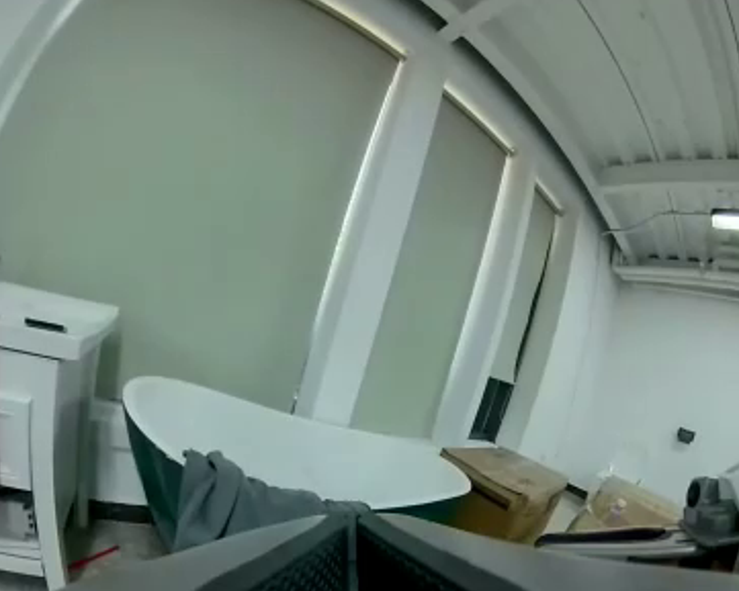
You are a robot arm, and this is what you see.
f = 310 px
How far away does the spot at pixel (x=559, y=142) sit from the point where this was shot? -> Approximately 196.5cm
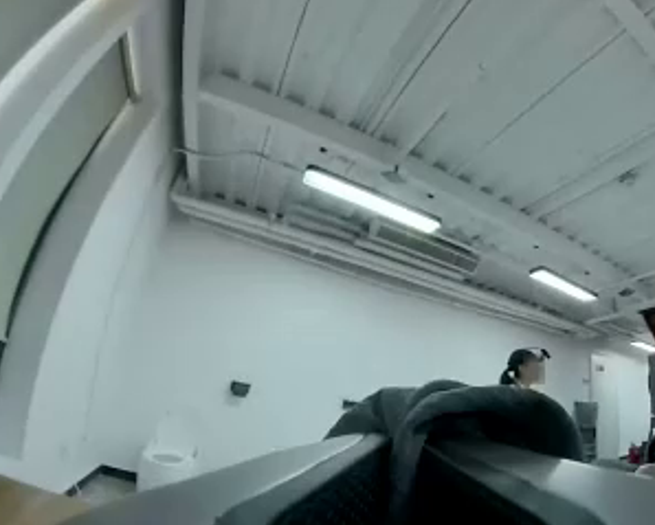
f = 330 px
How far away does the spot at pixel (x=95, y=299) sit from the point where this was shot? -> Approximately 187.1cm
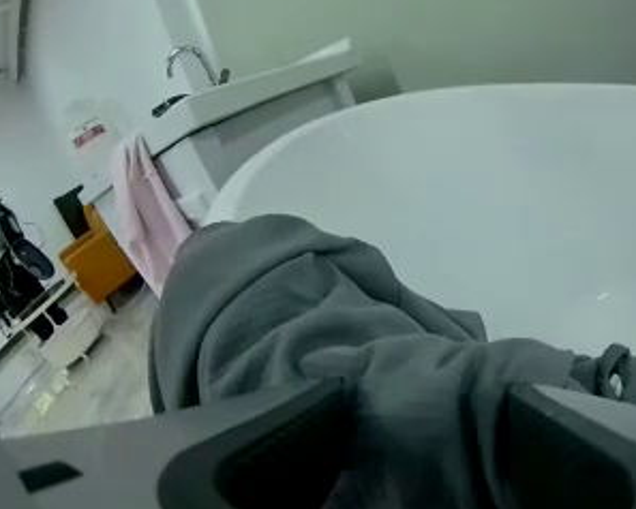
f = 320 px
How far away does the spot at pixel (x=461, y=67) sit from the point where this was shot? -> Approximately 68.9cm
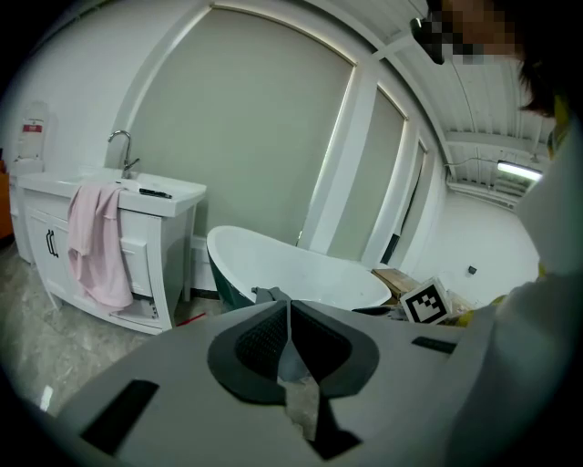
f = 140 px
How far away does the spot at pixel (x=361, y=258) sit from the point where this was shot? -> Approximately 160.8cm
